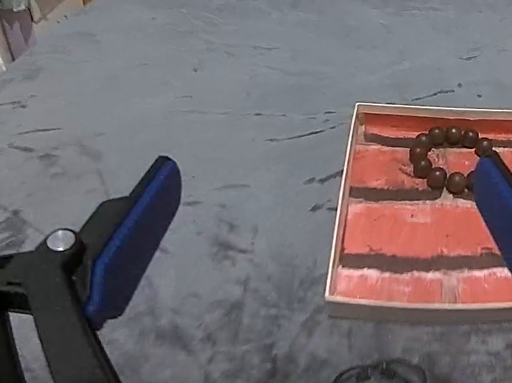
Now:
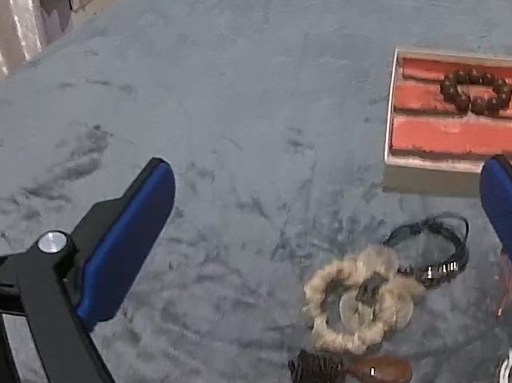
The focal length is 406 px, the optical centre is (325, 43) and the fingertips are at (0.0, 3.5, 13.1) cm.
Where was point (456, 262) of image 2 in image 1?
out of view
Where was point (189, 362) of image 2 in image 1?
out of view
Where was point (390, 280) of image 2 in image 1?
out of view
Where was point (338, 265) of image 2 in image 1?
out of view
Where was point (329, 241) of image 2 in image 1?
out of view
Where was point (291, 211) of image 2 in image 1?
[216, 344]
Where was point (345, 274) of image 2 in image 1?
out of view
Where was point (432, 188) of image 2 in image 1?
[389, 318]
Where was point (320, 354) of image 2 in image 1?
out of view
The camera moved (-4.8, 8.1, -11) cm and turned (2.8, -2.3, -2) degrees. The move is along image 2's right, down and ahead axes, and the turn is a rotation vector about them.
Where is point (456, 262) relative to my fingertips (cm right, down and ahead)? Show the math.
In image 1: out of view, so can't triangulate
Estimated depth ~ 25.9 cm
Right of the camera ~ 9.7 cm
Down from the camera ~ 16.3 cm
Offset = (right, down, depth) - fingertips = (9.7, 16.3, 25.9) - (0.0, 3.5, 13.1) = (9.7, 12.8, 12.8) cm
Between the fingers? no
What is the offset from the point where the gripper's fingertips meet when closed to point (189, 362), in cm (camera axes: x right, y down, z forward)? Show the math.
In image 1: out of view, so can't triangulate
Estimated depth ~ 19.4 cm
Right of the camera ~ -9.0 cm
Down from the camera ~ 21.0 cm
Offset = (right, down, depth) - fingertips = (-9.0, 21.0, 19.4) - (0.0, 3.5, 13.1) = (-9.0, 17.5, 6.3) cm
Between the fingers? no
